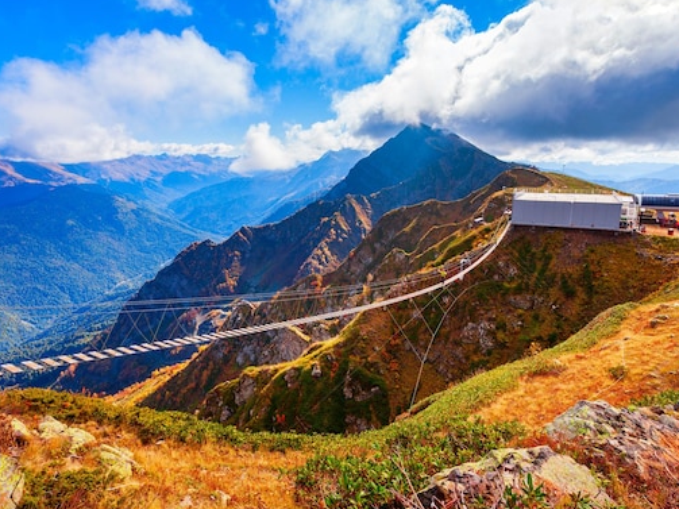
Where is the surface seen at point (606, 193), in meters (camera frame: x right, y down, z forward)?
(45.15, -10.16, 61.43)

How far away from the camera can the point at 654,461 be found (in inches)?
400

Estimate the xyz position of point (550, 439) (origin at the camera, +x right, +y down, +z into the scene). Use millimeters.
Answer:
(7380, 6503, 12766)

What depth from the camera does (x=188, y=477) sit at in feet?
42.8

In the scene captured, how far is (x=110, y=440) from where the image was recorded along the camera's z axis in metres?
16.1

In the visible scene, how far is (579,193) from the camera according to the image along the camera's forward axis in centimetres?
6175

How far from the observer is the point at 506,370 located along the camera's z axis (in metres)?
29.5

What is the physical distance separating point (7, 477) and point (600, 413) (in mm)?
19777

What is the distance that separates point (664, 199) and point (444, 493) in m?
68.7

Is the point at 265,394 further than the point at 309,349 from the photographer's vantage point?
No

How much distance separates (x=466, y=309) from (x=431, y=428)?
31.2 metres

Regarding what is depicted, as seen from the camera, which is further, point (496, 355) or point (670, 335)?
point (496, 355)

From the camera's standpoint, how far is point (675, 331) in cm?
2664

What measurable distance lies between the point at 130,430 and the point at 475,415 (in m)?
18.2

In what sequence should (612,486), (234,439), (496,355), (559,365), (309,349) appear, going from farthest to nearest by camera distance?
(309,349)
(496,355)
(559,365)
(234,439)
(612,486)

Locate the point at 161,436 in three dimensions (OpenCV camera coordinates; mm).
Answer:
(-8541, 8762, 17486)

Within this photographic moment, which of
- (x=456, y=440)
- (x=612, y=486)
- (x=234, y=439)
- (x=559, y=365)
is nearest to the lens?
(x=612, y=486)

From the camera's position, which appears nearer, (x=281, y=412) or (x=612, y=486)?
(x=612, y=486)

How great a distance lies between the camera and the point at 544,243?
51509 millimetres

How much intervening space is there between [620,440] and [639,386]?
1245 centimetres

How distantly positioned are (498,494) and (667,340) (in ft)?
89.0

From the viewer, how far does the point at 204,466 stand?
1455 centimetres

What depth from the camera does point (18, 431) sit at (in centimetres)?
1329
